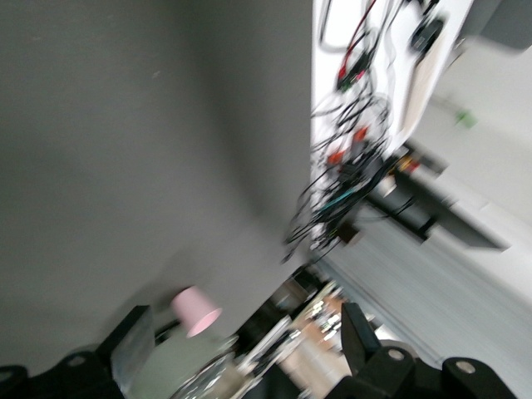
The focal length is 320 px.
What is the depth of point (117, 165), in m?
0.374
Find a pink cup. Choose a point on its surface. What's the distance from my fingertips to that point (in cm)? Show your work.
Where the fingertips would meet: pixel (248, 324), depth ≈ 16.4 cm
Pink cup: pixel (197, 308), depth ≈ 70.3 cm
Forward = object depth − fingertip depth = 70.3 − 16.4 = 53.9 cm
Right of the fingertips ≈ -14.6 cm
Down from the fingertips ≈ 17.0 cm
Distance = √(forward² + right² + down²) = √(53.9² + (-14.6)² + 17.0²) = 58.4 cm
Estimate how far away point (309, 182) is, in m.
0.870
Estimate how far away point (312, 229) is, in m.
1.181
